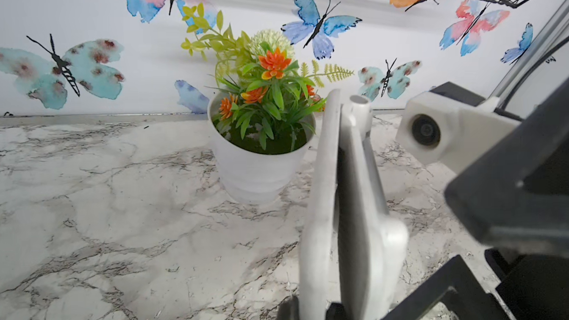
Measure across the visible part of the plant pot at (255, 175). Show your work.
True size ≈ 10.3 cm
Edge pixels: (211, 139), (292, 177)
Apparent size = sqrt((292 - 211)^2 + (177 - 139)^2) = 89 px
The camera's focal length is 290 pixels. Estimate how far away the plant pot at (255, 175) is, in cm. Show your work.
Distance = focal length * true size / apparent size = 290 * 10.3 / 89 = 33.6 cm
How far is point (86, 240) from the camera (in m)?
0.311
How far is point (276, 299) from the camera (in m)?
0.321
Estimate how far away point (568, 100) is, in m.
0.069
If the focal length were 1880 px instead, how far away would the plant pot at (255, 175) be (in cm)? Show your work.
Distance = focal length * true size / apparent size = 1880 * 10.3 / 89 = 217.6 cm
